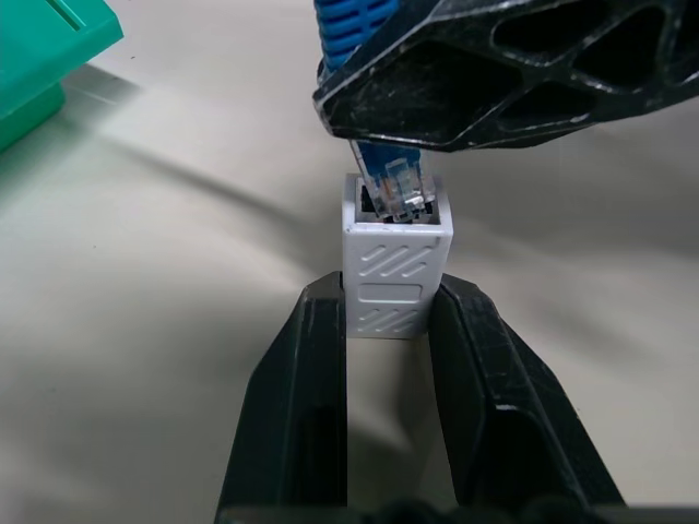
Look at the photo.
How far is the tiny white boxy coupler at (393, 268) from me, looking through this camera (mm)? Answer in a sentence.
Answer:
The depth of the tiny white boxy coupler at (393, 268) is 82 mm.
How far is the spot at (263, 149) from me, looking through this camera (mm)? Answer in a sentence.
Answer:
The depth of the spot at (263, 149) is 141 mm.
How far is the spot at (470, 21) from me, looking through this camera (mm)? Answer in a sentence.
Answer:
The depth of the spot at (470, 21) is 53 mm.
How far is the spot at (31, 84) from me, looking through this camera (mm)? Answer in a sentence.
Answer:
The depth of the spot at (31, 84) is 112 mm.
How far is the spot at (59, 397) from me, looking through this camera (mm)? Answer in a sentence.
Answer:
The depth of the spot at (59, 397) is 89 mm.
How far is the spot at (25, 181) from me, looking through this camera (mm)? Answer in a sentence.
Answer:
The depth of the spot at (25, 181) is 129 mm.
